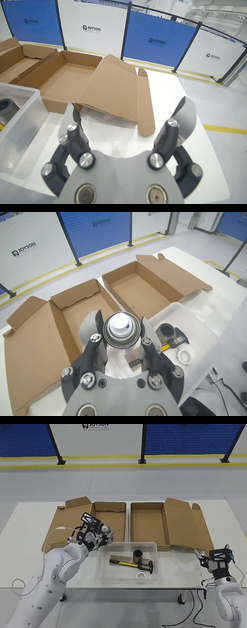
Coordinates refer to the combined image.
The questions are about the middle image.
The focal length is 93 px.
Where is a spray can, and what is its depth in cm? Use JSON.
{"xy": [121, 332], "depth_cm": 10.6}
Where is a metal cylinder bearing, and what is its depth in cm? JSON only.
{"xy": [166, 332], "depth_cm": 29.8}
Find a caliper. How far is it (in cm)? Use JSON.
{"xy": [178, 341], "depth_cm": 32.4}
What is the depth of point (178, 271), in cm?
52.6
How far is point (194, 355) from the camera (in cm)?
31.3
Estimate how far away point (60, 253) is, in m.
1.75
